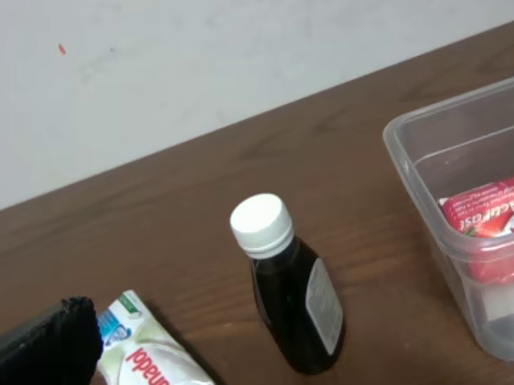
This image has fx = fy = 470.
[request] Suppose the white packet at pixel (156, 380) is to be moved into the dark bottle at pixel (299, 307)'s column of the photo. Is the needed shift toward the left?
[reply] no
[request] Going left to right through the image, is the dark bottle at pixel (299, 307) the first of the dark bottle at pixel (299, 307) and the white packet at pixel (156, 380) you would count?
[reply] no
